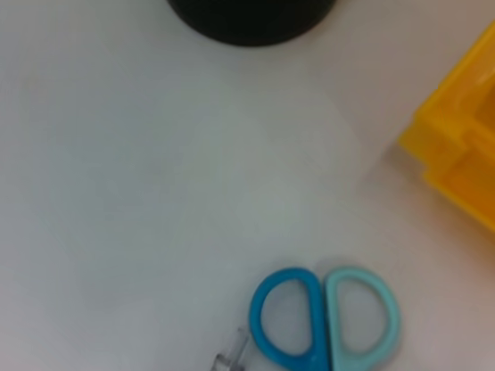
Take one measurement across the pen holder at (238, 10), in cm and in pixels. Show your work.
Actual size ≈ 6.2 cm
Opposite edges: (175, 10), (328, 10)
Apparent size = 328 - 175 = 153 px
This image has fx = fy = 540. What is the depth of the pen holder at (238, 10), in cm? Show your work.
Distance from the camera = focal length · actual size / apparent size = 540 · 6.2 / 153 = 21.9 cm
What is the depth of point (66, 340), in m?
0.197
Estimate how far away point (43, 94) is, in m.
0.222
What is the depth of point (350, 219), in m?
0.208
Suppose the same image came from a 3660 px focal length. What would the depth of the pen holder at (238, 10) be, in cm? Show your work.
Distance from the camera = focal length · actual size / apparent size = 3660 · 6.2 / 153 = 148.3 cm
